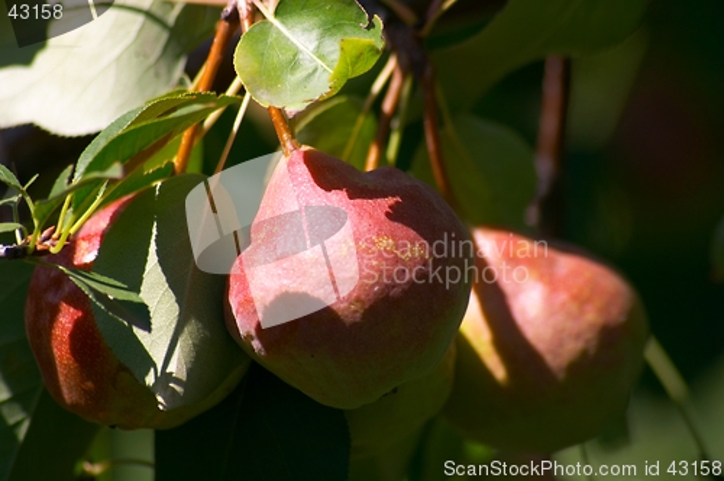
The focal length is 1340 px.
- Teleop here, how wide is the red pear at pixel (349, 280) so I can set the jaws?
- 6.1 cm
- Compute the real length of the fruit cluster.
- 17.1 cm
- Tell me how wide the green leaf at pixel (168, 299) is.
- 3.5 cm
